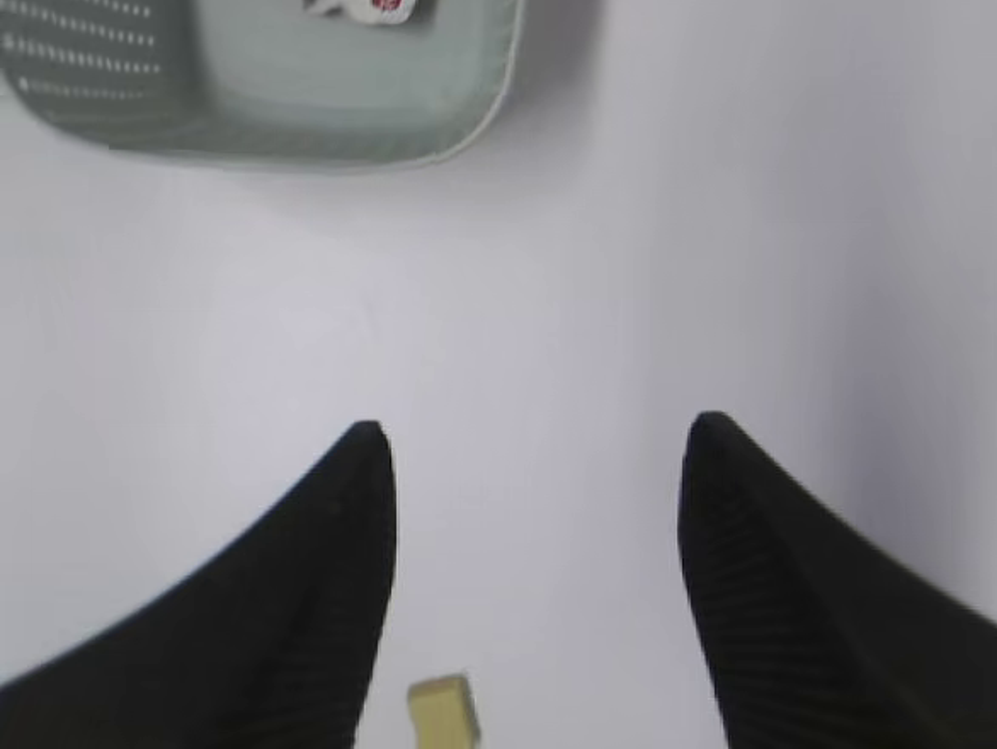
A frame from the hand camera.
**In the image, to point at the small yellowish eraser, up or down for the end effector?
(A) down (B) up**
(A)

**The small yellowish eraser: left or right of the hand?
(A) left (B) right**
(A)

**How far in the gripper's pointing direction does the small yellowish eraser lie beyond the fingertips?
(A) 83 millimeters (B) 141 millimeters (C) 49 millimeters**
(B)

